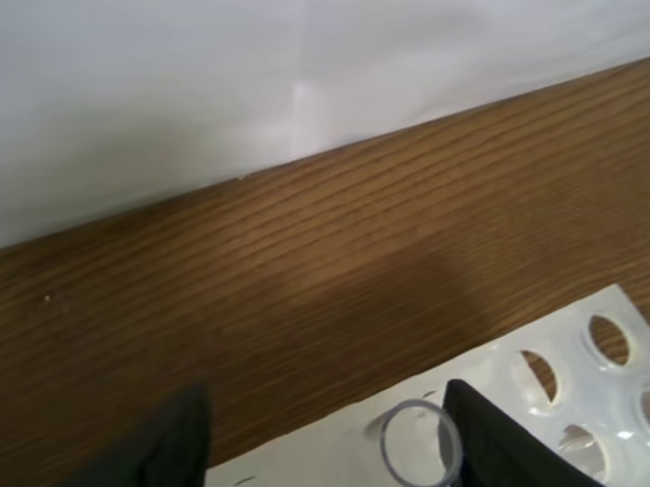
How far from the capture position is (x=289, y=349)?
218 millimetres

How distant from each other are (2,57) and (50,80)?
0.017 m

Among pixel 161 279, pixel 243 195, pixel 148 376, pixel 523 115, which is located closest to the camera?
pixel 148 376

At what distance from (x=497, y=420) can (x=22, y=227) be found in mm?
246

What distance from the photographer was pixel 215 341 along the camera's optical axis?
21.7 cm

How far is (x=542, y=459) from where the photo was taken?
67 millimetres

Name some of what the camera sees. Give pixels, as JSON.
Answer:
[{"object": "clear test tube", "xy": [420, 440]}]

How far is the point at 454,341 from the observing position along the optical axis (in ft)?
0.749

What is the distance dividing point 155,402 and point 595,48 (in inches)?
14.15

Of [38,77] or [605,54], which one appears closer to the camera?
[38,77]

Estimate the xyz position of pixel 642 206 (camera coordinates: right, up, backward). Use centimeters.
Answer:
(20.4, 2.4, -27.9)

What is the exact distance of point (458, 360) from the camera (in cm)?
12.8

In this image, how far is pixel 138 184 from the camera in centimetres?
23.6

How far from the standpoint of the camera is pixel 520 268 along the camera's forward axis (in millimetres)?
252

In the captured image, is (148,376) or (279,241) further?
(279,241)

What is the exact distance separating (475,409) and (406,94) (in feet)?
0.731

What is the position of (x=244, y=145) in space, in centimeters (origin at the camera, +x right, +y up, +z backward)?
(-4.5, 5.5, -24.5)

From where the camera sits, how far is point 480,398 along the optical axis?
0.282 ft
